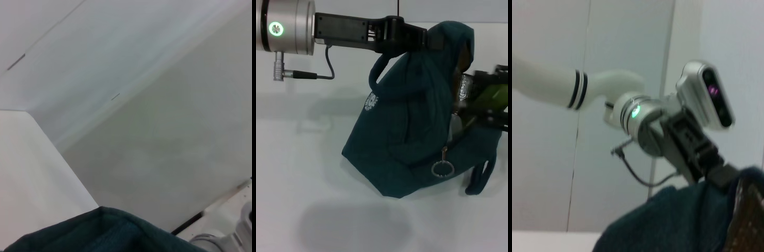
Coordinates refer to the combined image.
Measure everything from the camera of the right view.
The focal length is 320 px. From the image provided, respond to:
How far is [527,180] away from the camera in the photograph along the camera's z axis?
1.405m

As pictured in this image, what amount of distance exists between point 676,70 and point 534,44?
649 millimetres

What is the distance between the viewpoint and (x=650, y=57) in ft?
4.949

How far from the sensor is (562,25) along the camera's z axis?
57.23 inches

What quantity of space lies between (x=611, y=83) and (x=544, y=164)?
3.345ft

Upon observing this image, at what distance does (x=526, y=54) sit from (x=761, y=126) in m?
1.100

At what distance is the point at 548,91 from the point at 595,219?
1.111 metres

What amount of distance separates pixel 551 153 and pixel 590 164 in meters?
0.179

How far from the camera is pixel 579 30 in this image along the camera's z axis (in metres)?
1.466

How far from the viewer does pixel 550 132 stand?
1.430 m

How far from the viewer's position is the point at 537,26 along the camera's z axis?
4.711ft

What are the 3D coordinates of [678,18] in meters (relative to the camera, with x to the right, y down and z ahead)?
(0.163, -0.436, 1.299)

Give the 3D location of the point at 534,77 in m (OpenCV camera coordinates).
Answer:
(-0.145, -0.068, 0.451)

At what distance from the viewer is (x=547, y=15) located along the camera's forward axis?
1.444 meters

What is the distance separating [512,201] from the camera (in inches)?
54.68

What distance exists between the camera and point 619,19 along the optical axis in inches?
58.91

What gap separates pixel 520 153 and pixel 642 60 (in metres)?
0.695

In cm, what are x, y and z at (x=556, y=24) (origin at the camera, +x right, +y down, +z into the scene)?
(-36.7, -45.7, 145.0)
